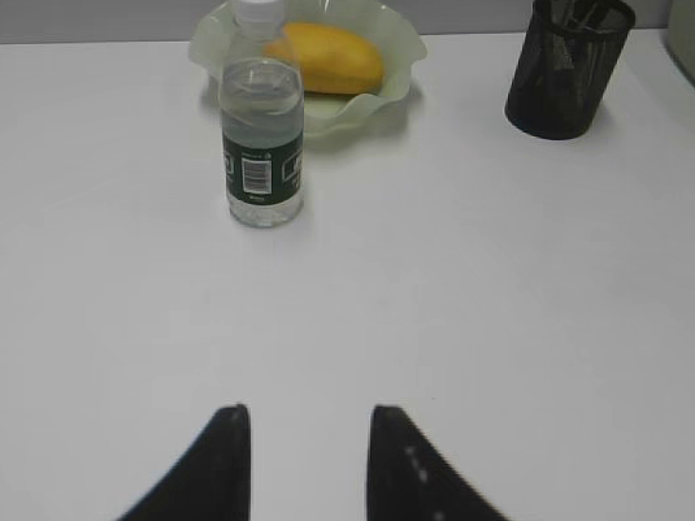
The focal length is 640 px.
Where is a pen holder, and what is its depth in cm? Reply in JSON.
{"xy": [563, 64], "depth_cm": 52.9}
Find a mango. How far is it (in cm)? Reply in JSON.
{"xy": [330, 61], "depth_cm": 58.0}
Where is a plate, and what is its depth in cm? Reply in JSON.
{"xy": [390, 88], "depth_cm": 58.2}
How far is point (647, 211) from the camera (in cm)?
51.5
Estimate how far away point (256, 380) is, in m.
0.41
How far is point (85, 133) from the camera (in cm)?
58.1
